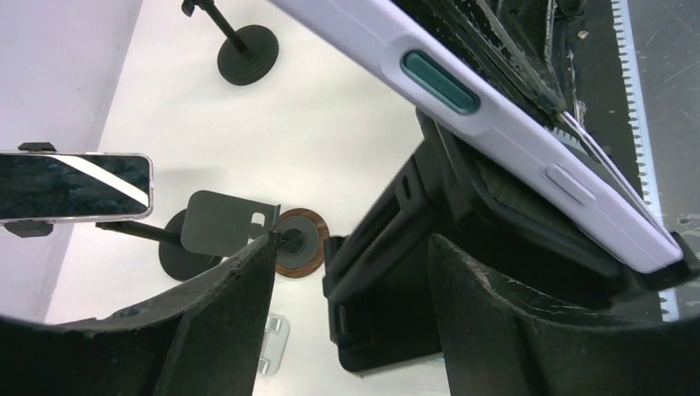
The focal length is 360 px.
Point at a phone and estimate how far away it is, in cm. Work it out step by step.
Pixel: (62, 187)
Edges: (76, 153), (76, 222)
Span in the image = 222 − 153 = 69 px
Physical span ≈ 7.2 cm
Distance from the camera = focal length × physical span ÷ span in the image = 360 × 7.2 ÷ 69 = 37.6 cm
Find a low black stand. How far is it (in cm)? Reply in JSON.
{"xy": [248, 51], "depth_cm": 59.1}
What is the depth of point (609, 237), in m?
0.091
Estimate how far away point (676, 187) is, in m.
0.366
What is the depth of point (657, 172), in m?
0.375
